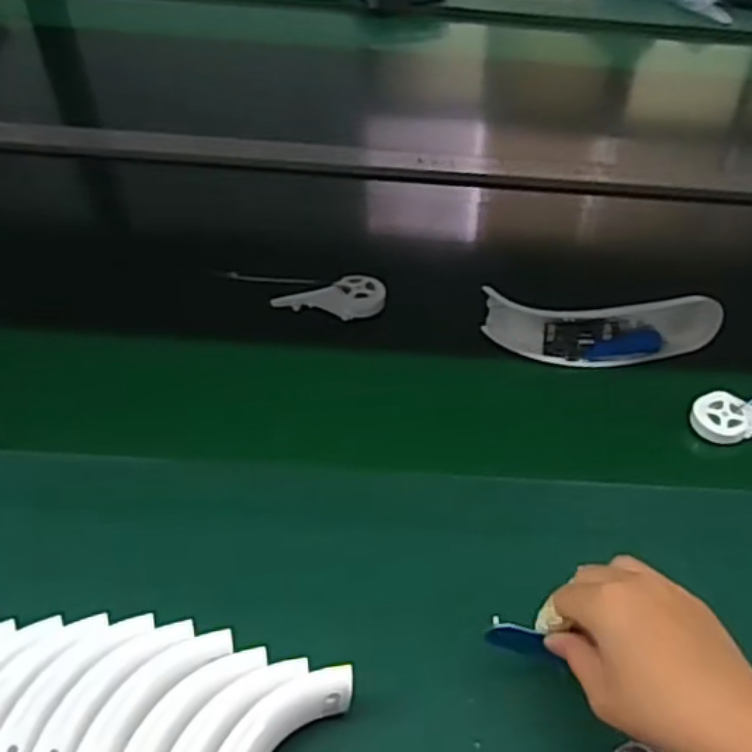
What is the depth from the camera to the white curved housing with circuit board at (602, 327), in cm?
66.4
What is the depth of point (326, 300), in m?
0.673
